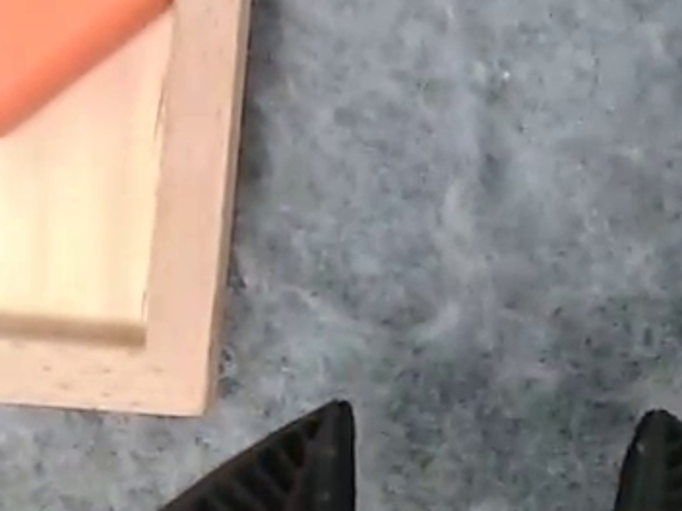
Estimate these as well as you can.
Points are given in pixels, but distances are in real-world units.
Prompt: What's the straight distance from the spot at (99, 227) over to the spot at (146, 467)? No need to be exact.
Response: That's roughly 4 centimeters.

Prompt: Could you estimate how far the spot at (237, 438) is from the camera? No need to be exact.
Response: 15 centimeters, roughly.

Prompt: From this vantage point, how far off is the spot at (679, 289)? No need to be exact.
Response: Close to 15 centimeters.

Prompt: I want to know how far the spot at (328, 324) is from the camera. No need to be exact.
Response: It's about 15 centimeters away.

